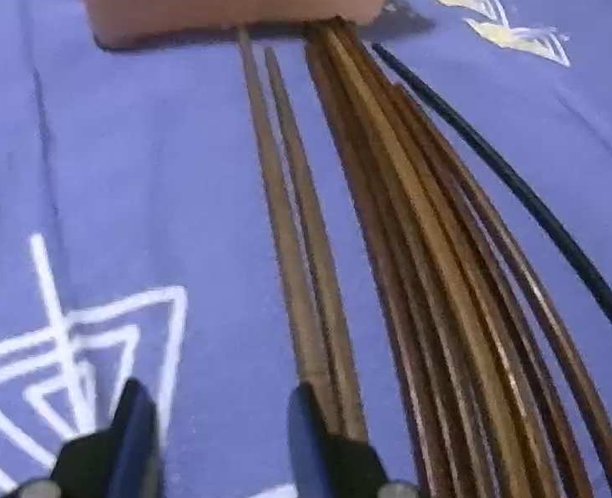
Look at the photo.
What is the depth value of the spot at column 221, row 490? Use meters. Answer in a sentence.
The distance from the camera to the spot at column 221, row 490 is 0.112 m.
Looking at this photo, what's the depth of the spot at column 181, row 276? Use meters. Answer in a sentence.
Seen from the camera, the spot at column 181, row 276 lies at a depth of 0.143 m.
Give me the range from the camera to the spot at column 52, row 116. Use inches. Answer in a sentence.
Relative to the camera, the spot at column 52, row 116 sits at a depth of 6.8 in.
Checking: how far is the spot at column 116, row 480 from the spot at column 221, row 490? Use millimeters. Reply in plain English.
Straight-line distance, the spot at column 116, row 480 to the spot at column 221, row 490: 41 mm.
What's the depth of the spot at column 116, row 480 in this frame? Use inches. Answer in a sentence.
The depth of the spot at column 116, row 480 is 3.1 in.
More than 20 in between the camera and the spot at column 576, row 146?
No
